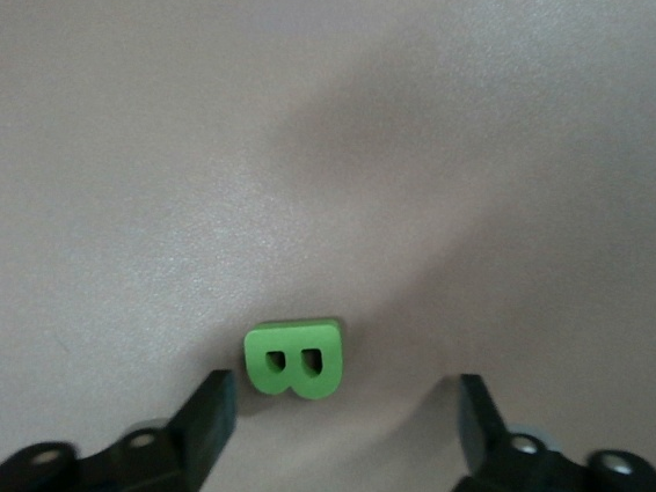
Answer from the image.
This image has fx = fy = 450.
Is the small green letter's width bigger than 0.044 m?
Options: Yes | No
No
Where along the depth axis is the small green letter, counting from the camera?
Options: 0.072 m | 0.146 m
0.146 m
